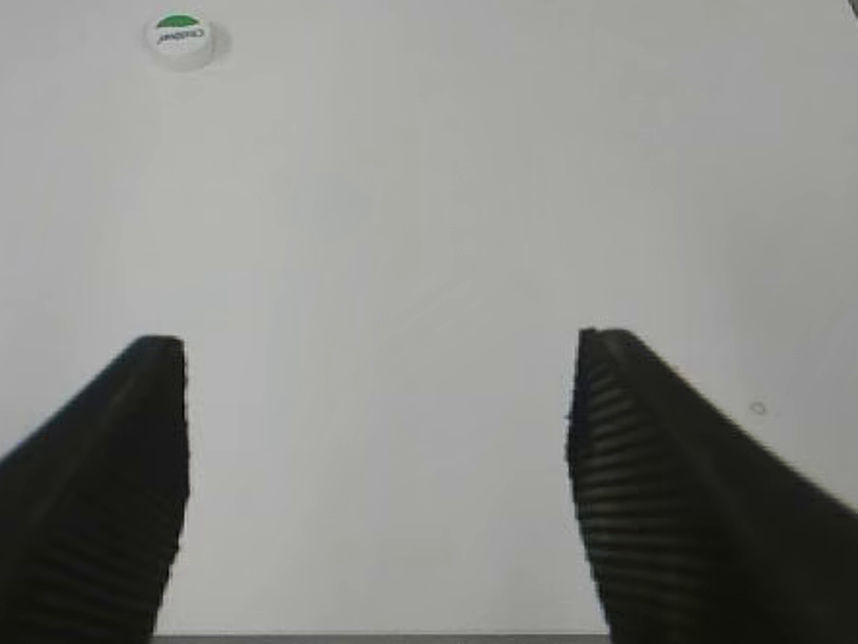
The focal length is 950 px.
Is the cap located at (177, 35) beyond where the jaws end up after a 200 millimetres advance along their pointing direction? yes
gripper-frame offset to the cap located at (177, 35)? 101 millimetres to the left / 53 millimetres down / 391 millimetres forward
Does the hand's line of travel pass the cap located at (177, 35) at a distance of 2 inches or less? no
